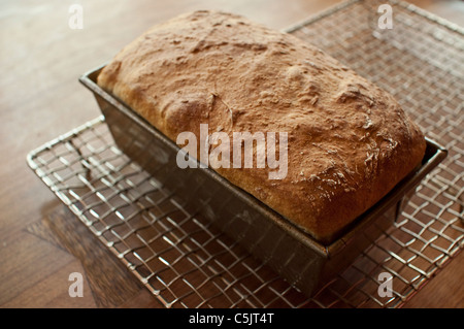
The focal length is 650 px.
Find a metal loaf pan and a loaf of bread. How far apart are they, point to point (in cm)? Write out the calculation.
Metal loaf pan: pixel (250, 209), depth ≈ 40.7 cm
Loaf of bread: pixel (271, 100), depth ≈ 42.1 cm
Offset across the image ≈ 7.2 cm
Depth offset = 42.1 - 40.7 = 1.4 cm
Total distance = sqrt(offset across the image^2 + depth offset^2) = sqrt(7.2^2 + 1.4^2) = 7.3 cm
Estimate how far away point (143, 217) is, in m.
0.478
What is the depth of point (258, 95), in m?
0.424
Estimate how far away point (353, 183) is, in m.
0.391
